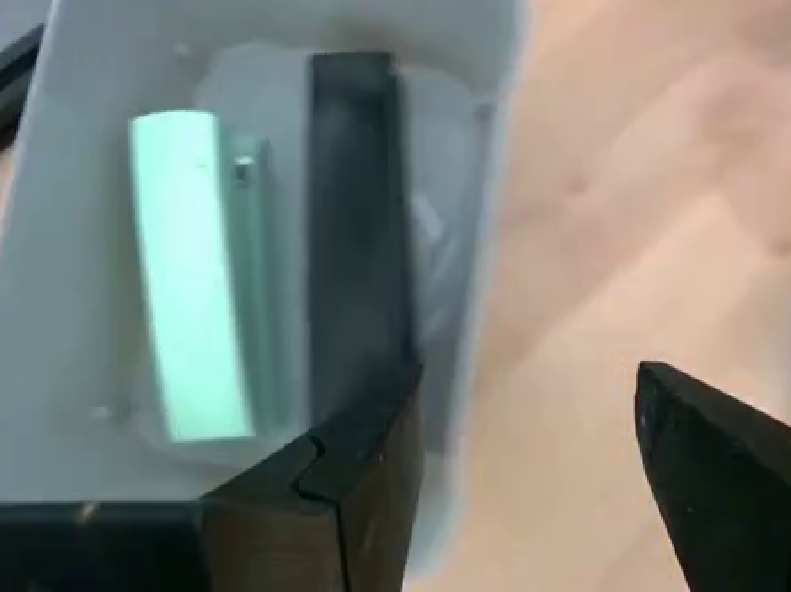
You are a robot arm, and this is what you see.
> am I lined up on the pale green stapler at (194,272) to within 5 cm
No
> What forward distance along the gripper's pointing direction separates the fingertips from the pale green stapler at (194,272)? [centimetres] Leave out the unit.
7.9
